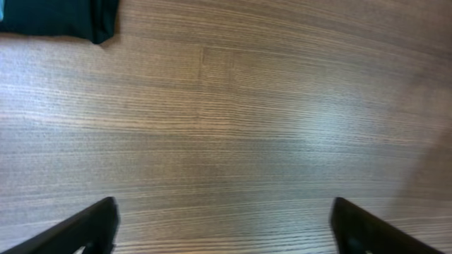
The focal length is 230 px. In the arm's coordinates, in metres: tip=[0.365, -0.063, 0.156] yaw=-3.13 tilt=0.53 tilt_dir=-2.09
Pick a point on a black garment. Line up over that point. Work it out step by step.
Black garment: pixel (82, 18)
Going straight down, the gripper lands at: (182, 156)
Gap right in the picture ≈ -0.091 m
Gap up in the picture ≈ 0.126 m
Picture right, in the arm's axes = (cos(yaw), sin(yaw)) = (cos(-3.13), sin(-3.13)) = (-1.000, -0.012)
Picture up, in the arm's axes = (-sin(yaw), cos(yaw)) = (0.012, -1.000)
Move = gap right · picture right + gap up · picture up = -0.091 · (-1.000, -0.012) + 0.126 · (0.012, -1.000) = (0.093, -0.125) m
Target = tip + move = (0.365, -0.063) + (0.093, -0.125) = (0.458, -0.188) m
Length of the move = √(0.093² + (-0.125)²) = 0.156 m
Already lined up (within 0.02 m)? 0.156 ≥ 0.02, so no
